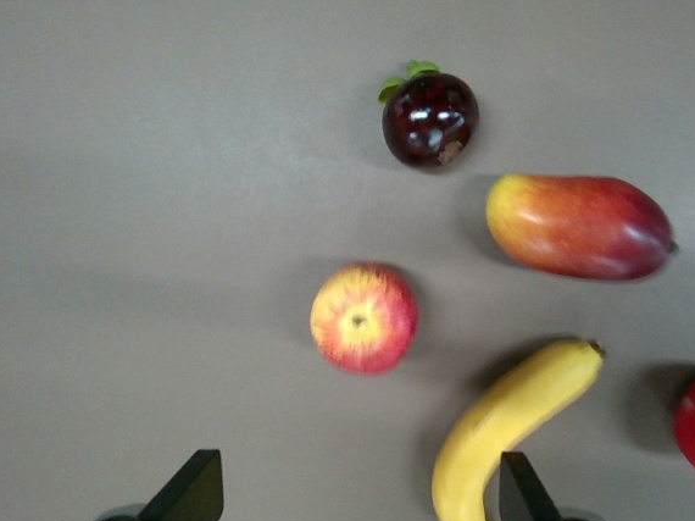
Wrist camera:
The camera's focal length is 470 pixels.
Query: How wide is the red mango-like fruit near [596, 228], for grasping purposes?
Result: The breadth of the red mango-like fruit near [596, 228] is about 6.4 centimeters.
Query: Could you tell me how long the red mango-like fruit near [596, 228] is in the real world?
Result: Lengthwise, the red mango-like fruit near [596, 228] comes in at around 11.3 centimeters.
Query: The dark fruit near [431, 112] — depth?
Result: Relative to the camera, the dark fruit near [431, 112] sits at a depth of 28.4 centimeters.
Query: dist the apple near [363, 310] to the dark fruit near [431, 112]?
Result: The real-world distance between the apple near [363, 310] and the dark fruit near [431, 112] is approximately 12.7 centimeters.
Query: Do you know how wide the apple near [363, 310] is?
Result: Side to side, the width of the apple near [363, 310] is about 6.8 centimeters.
